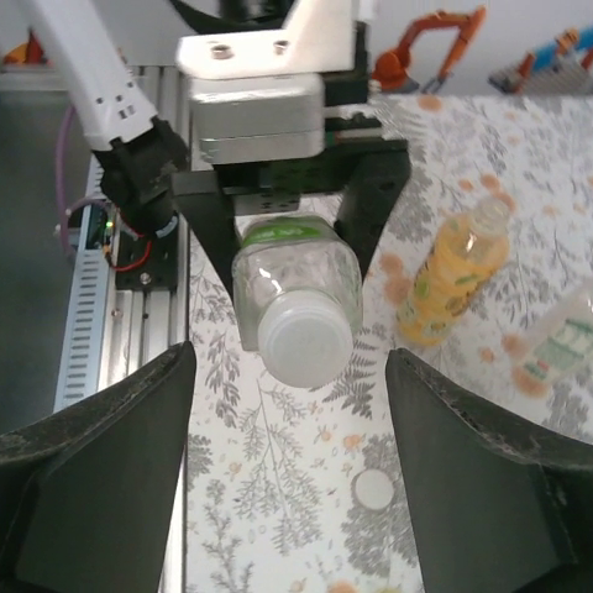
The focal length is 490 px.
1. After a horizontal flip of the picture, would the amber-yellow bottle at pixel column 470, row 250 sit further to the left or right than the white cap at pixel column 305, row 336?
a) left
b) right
a
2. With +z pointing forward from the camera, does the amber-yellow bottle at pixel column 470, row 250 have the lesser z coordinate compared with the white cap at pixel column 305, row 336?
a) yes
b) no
b
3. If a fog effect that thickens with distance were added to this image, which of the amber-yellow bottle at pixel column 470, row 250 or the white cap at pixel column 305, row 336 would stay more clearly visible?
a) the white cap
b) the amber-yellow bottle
a
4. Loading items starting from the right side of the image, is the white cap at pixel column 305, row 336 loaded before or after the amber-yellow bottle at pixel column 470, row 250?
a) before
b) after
b
